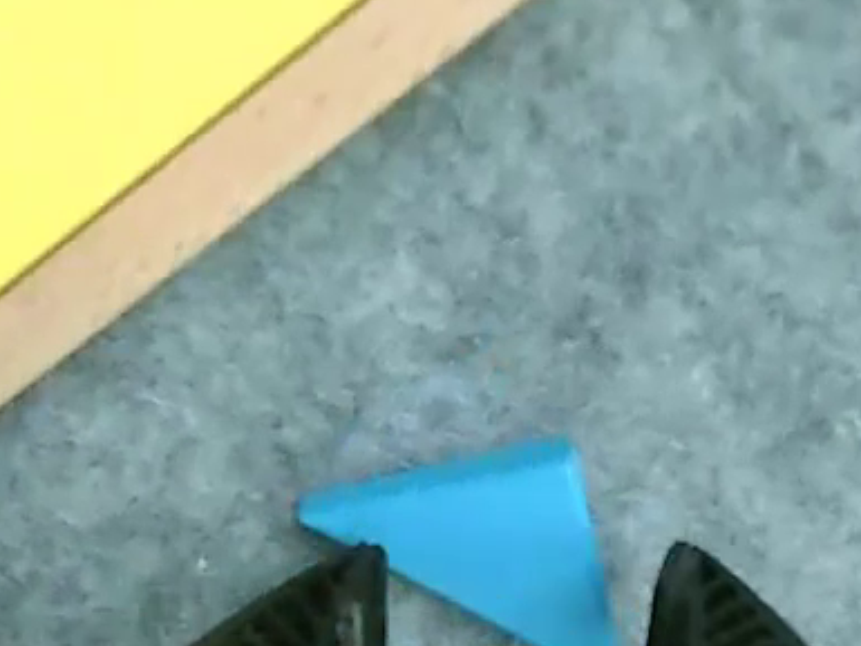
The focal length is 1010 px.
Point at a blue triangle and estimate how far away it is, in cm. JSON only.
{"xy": [493, 530], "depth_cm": 11.9}
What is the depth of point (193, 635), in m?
0.136
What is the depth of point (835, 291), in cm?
12.1
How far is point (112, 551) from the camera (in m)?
0.131
